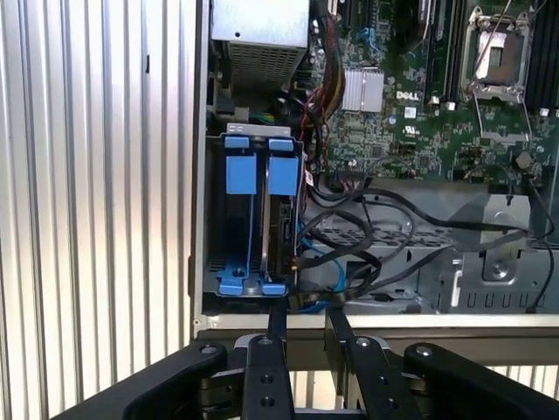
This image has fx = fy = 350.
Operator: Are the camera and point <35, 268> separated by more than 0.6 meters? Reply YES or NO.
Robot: NO.
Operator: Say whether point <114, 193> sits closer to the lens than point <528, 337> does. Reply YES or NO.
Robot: NO.
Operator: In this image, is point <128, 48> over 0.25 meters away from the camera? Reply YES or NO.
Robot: YES.
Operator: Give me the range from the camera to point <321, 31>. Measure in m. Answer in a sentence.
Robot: The distance from the camera to point <321, 31> is 0.299 meters.
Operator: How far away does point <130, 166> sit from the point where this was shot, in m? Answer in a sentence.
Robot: The image puts point <130, 166> at a depth of 0.377 meters.
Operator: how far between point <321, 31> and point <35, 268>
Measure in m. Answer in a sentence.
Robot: Between point <321, 31> and point <35, 268>, the distance is 0.378 meters.
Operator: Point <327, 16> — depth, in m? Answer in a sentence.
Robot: The distance from the camera to point <327, 16> comes out to 0.295 meters.
